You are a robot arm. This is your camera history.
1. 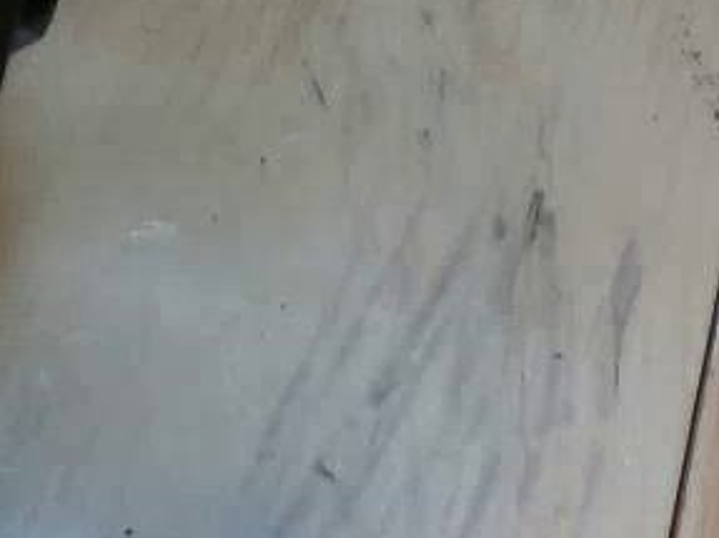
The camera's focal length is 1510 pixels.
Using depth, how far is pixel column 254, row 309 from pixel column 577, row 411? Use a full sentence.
The actual distance between pixel column 254, row 309 and pixel column 577, row 411 is close to 0.07 meters.
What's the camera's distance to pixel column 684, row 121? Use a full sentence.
The distance between the camera and pixel column 684, row 121 comes out to 0.35 meters.
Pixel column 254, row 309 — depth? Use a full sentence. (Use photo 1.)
The distance from the camera to pixel column 254, row 309 is 0.31 meters.
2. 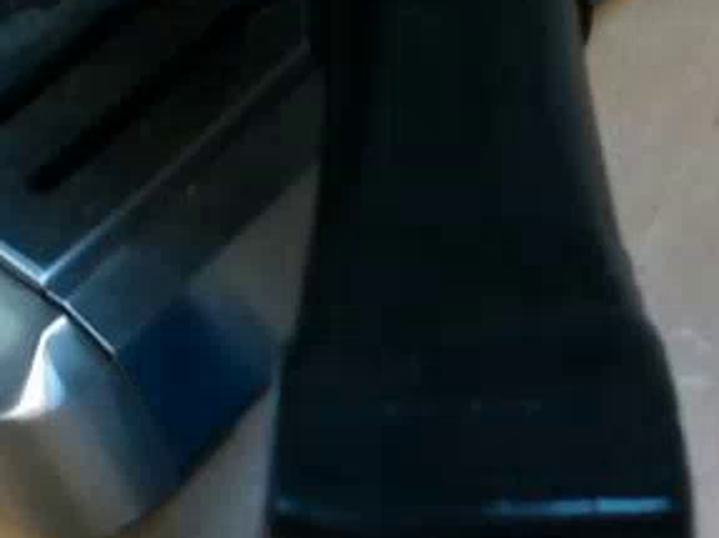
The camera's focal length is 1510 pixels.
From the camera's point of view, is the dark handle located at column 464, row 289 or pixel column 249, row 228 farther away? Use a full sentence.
Between pixel column 249, row 228 and the dark handle located at column 464, row 289, the greater distance from the camera belongs to pixel column 249, row 228.
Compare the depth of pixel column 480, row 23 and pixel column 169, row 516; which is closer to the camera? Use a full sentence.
Measured from the camera, the closer of pixel column 480, row 23 and pixel column 169, row 516 is pixel column 480, row 23.
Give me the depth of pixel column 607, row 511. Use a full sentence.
The distance between the lens and pixel column 607, row 511 is 0.09 meters.
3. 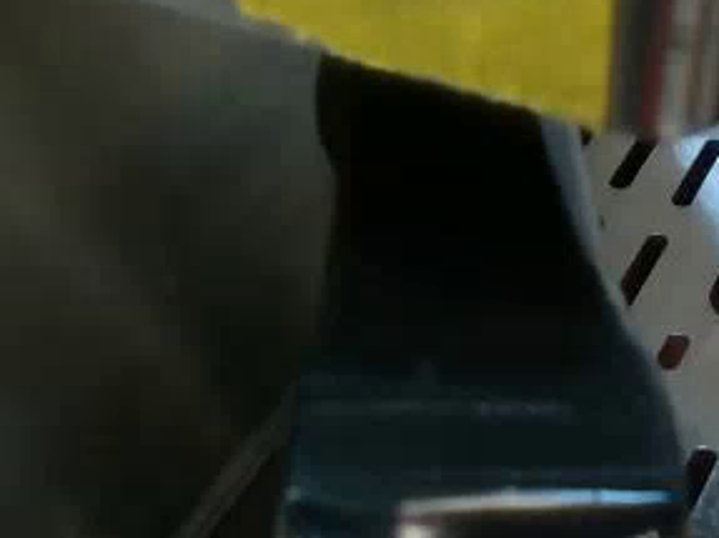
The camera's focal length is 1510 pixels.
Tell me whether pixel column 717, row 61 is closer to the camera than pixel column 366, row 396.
yes
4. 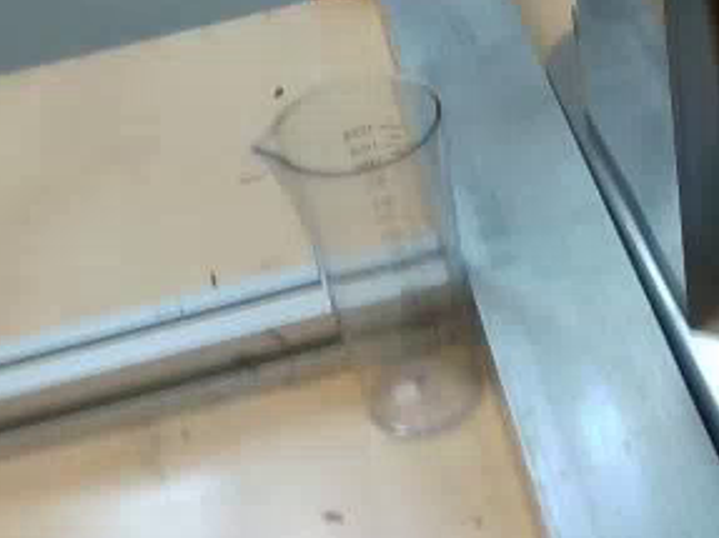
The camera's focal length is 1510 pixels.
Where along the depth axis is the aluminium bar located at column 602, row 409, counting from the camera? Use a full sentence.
Relative to the camera, the aluminium bar located at column 602, row 409 sits at a depth of 0.43 meters.
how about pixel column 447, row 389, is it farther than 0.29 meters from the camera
yes
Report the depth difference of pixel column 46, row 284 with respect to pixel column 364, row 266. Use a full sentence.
Pixel column 46, row 284 is more remote from the camera than pixel column 364, row 266 by 0.16 meters.
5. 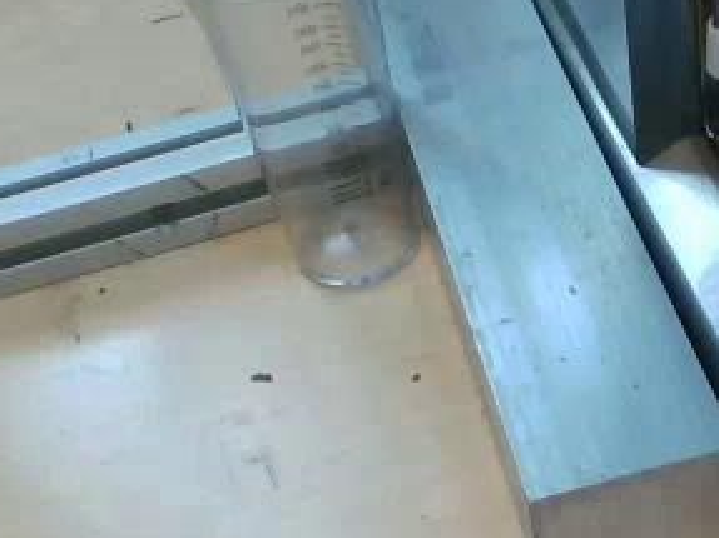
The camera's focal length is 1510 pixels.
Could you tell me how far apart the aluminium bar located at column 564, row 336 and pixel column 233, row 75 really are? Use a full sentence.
Measured point to point, the aluminium bar located at column 564, row 336 and pixel column 233, row 75 are 0.13 meters apart.
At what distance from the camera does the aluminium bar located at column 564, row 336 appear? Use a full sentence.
From the lens, the aluminium bar located at column 564, row 336 is about 0.38 meters away.
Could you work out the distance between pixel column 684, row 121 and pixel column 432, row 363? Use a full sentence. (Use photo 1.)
The distance of pixel column 684, row 121 from pixel column 432, row 363 is about 0.09 meters.
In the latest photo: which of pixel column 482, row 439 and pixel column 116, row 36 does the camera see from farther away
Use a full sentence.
Between pixel column 482, row 439 and pixel column 116, row 36, the object deeper in the scene is pixel column 116, row 36.
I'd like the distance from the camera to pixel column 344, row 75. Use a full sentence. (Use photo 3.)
Looking through the camera, pixel column 344, row 75 is about 0.14 meters away.
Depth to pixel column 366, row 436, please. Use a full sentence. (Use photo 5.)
The image puts pixel column 366, row 436 at a depth of 0.44 meters.
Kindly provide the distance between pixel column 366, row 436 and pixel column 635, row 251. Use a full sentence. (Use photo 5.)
distance from pixel column 366, row 436 to pixel column 635, row 251 is roughly 0.10 meters
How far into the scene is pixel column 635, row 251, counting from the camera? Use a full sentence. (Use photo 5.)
From where the picture was taken, pixel column 635, row 251 is about 0.40 meters away.
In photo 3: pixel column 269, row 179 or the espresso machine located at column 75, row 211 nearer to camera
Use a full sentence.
Of pixel column 269, row 179 and the espresso machine located at column 75, row 211, the shallower in depth is the espresso machine located at column 75, row 211.
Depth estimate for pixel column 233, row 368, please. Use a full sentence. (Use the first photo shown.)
Relative to the camera, pixel column 233, row 368 sits at a depth of 0.30 meters.
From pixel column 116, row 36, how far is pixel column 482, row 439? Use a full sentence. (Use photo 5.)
Pixel column 482, row 439 lies at a distance from pixel column 116, row 36 of about 0.27 meters.
